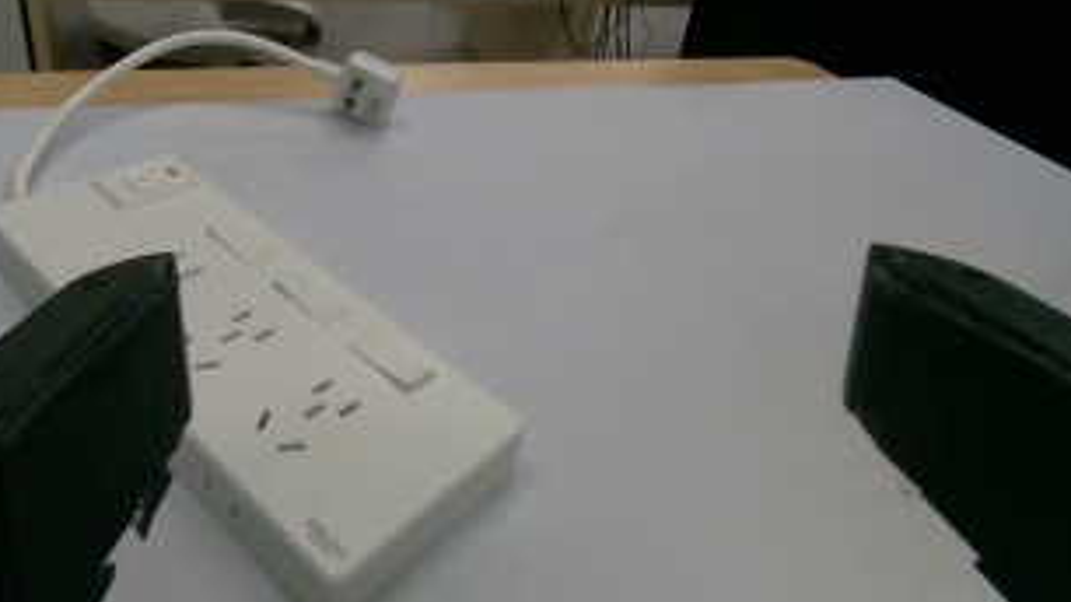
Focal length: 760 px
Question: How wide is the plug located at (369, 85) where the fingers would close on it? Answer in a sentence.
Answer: The real width of the plug located at (369, 85) is roughly 3.3 centimetres.

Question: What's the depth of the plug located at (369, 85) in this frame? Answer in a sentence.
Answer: The camera is separated from the plug located at (369, 85) by 44.4 centimetres.

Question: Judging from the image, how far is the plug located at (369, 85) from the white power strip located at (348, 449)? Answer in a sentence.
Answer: The estimated distance from the white power strip located at (348, 449) to the plug located at (369, 85) is 26.3 centimetres.

